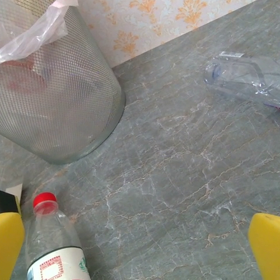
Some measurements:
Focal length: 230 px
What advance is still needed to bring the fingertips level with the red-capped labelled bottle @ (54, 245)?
10.7 cm
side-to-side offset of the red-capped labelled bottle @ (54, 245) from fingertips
Left 9.1 cm
